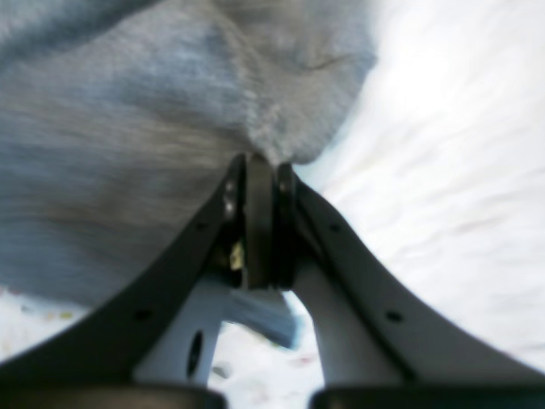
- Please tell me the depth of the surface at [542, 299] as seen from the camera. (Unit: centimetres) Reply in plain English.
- Approximately 21.3 centimeters.
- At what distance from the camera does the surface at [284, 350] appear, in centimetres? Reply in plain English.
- Somewhere near 21.3 centimeters.
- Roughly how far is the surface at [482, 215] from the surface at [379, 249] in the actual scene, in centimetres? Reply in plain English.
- Just about 7.2 centimeters.
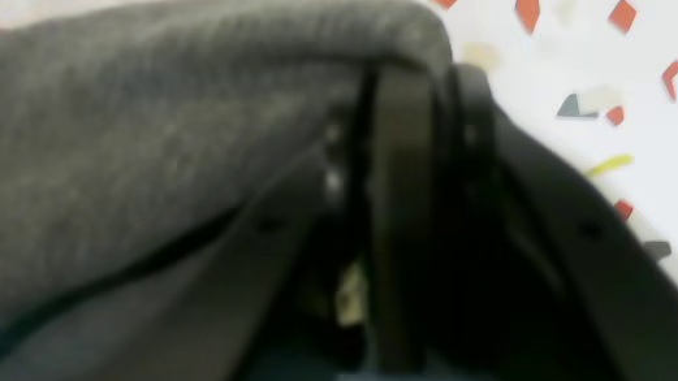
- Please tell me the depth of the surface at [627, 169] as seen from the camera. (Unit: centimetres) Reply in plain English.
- Approximately 19.7 centimeters.
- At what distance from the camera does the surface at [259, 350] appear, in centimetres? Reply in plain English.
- Somewhere near 7.1 centimeters.
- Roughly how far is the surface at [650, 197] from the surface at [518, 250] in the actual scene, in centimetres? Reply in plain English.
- Just about 13.1 centimeters.
